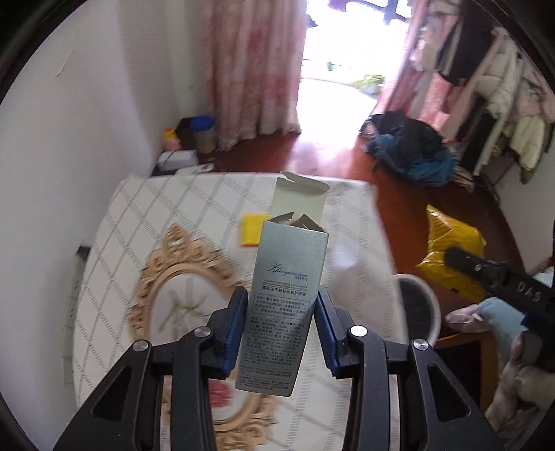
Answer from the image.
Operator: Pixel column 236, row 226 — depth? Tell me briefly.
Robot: It's about 34.3 cm away.
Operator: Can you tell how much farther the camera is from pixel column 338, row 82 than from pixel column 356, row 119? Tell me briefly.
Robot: Pixel column 338, row 82 is 52.2 cm farther back.
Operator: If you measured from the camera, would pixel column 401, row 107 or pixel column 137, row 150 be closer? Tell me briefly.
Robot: pixel column 137, row 150
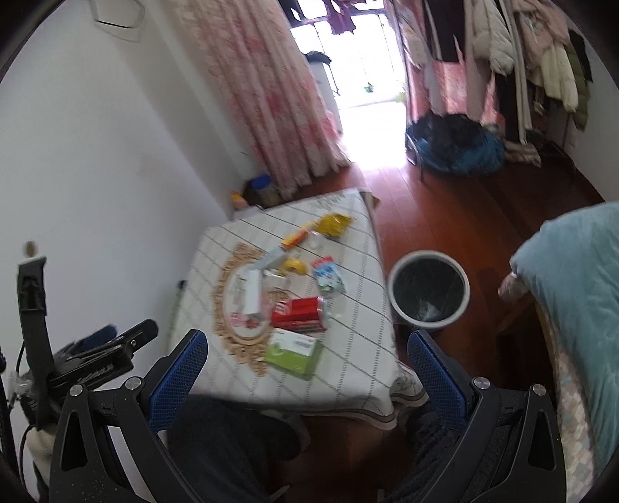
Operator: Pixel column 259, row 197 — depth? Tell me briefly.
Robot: It's about 147.7 cm away.
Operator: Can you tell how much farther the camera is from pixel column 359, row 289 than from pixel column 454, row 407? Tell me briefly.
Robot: Pixel column 359, row 289 is 42.2 cm farther back.
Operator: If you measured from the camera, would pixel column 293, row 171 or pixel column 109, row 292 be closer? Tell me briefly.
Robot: pixel column 109, row 292
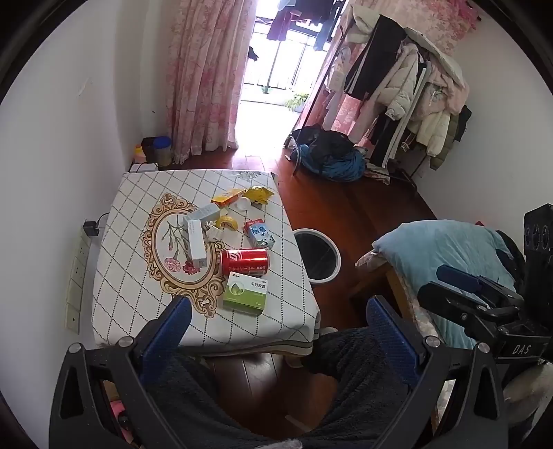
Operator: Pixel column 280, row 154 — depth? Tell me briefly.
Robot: It's about 170.4 cm away.
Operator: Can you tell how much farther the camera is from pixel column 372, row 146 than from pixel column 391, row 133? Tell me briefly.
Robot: Pixel column 372, row 146 is 48.3 cm farther back.
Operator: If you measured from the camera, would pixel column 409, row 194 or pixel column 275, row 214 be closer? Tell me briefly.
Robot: pixel column 275, row 214
